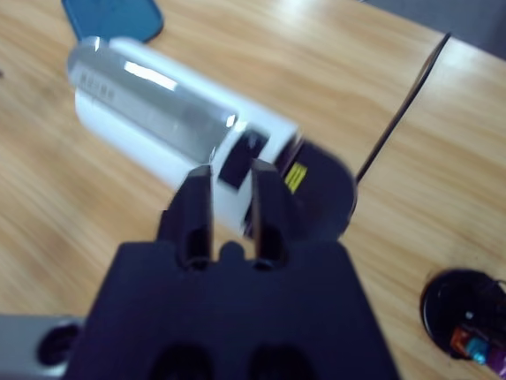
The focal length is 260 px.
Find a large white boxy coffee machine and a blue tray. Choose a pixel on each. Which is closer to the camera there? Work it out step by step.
Large white boxy coffee machine: at (175, 121), depth ≈ 20.7 cm
Blue tray: at (109, 3), depth ≈ 53.4 cm
Depths: 20.7 < 53.4
Answer: large white boxy coffee machine
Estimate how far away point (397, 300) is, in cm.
34.7
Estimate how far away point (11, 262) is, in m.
0.46
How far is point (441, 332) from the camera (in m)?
0.32
